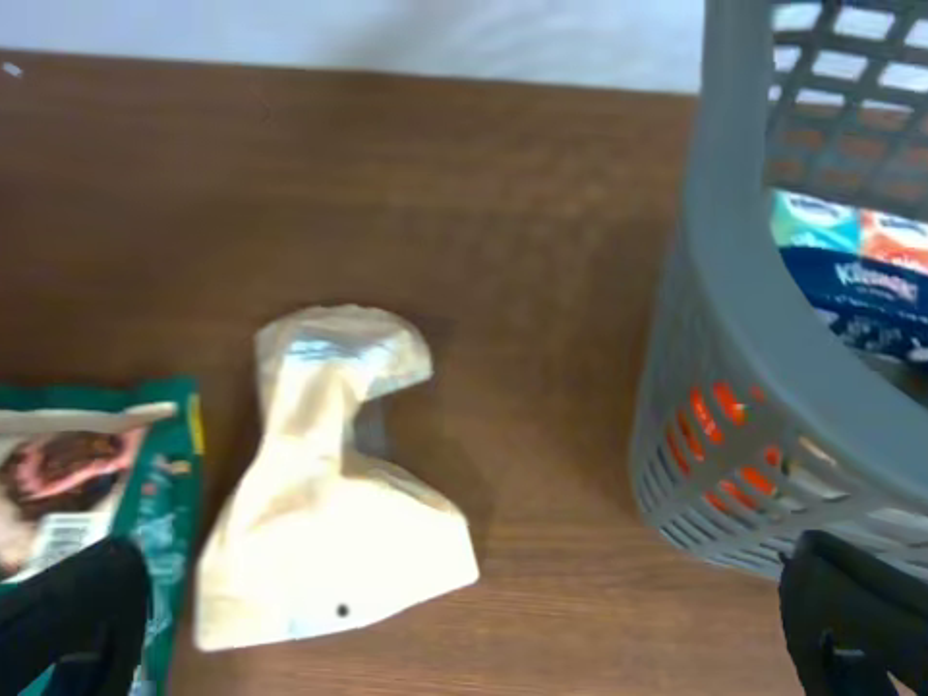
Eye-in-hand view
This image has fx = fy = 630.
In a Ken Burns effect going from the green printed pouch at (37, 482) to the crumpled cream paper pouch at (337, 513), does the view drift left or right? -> right
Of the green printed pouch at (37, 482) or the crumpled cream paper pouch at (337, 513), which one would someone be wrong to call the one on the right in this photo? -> the green printed pouch
